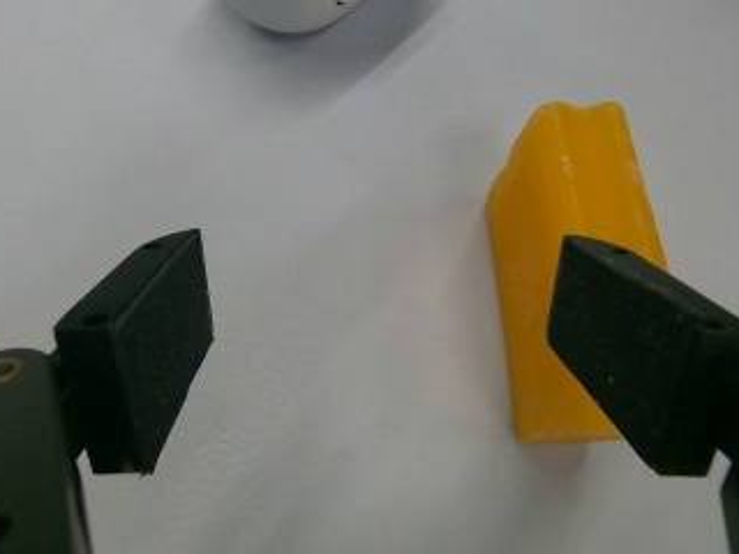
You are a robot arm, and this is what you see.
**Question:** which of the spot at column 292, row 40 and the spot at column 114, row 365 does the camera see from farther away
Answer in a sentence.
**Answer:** The spot at column 292, row 40, it's more distant.

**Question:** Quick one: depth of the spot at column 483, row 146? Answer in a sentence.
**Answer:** It's roughly 9.5 inches from the lens.

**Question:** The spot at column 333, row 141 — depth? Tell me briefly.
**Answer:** 9.2 inches from the camera.

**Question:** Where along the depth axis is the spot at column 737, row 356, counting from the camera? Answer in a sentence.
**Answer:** It's roughly 2.9 inches from the lens.

